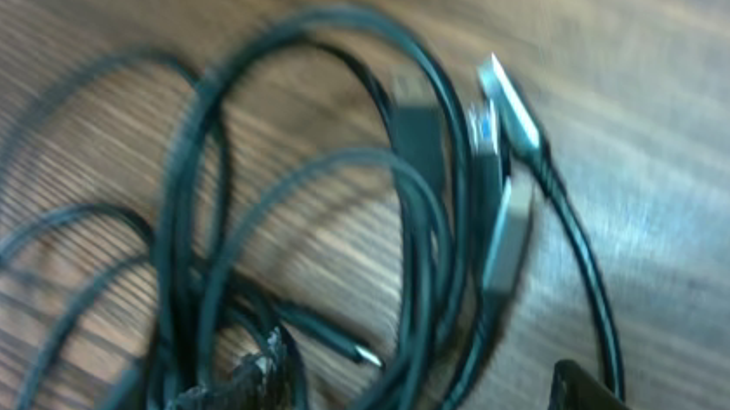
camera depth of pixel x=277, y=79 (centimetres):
20
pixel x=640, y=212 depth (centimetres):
15
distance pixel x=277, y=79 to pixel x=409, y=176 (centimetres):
6
